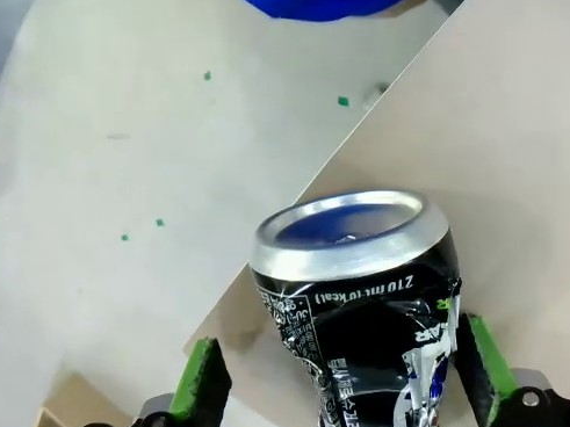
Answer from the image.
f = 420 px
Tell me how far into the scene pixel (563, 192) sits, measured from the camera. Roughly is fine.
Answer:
11 cm
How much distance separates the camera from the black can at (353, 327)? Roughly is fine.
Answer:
9 cm
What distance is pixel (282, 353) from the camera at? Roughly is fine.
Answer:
15 cm
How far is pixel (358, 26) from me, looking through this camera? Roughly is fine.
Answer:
90 cm
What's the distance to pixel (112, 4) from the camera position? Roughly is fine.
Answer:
100 cm
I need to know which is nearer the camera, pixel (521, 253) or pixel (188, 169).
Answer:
pixel (521, 253)
